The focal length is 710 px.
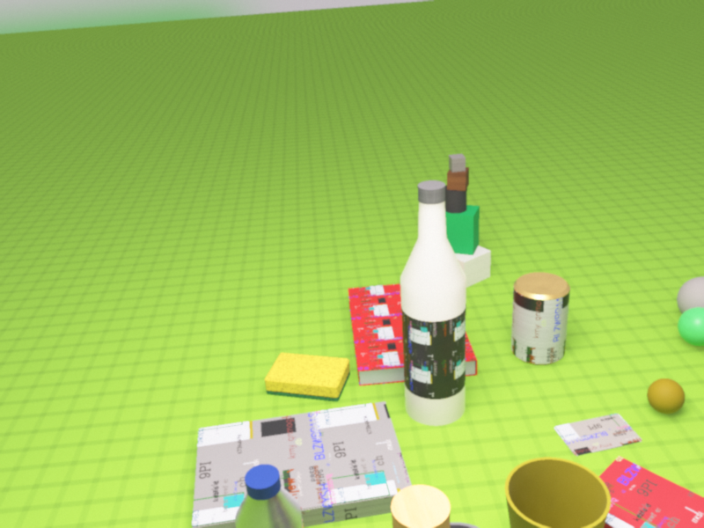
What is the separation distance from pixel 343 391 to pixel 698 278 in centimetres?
53.9

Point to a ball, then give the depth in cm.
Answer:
[665,396], 84.9 cm

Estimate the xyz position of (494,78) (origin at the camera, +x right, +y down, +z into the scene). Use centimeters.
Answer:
(51.3, -66.8, 256.9)

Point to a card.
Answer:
(597, 434)

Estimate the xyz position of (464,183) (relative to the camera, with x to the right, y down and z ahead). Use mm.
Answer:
(180, -129, 1142)

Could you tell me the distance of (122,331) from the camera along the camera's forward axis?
1135 millimetres

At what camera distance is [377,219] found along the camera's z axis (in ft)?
4.84

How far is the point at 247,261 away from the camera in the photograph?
52.53 inches

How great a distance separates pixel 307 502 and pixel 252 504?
0.15 m

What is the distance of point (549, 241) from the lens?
1.33 meters

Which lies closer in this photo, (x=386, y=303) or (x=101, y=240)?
(x=386, y=303)

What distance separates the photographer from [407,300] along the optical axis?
2.688 ft

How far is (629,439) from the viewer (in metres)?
0.83

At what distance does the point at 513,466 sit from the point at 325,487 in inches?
8.53

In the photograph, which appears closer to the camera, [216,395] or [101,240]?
[216,395]

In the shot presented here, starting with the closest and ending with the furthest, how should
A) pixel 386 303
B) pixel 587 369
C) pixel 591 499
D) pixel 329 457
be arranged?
1. pixel 591 499
2. pixel 329 457
3. pixel 587 369
4. pixel 386 303

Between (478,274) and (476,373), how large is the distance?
26.8 centimetres

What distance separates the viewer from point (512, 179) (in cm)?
163.7

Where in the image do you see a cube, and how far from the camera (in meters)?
(458, 179), 1.143 meters

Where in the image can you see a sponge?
(308, 377)

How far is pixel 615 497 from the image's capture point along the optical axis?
70.7 centimetres
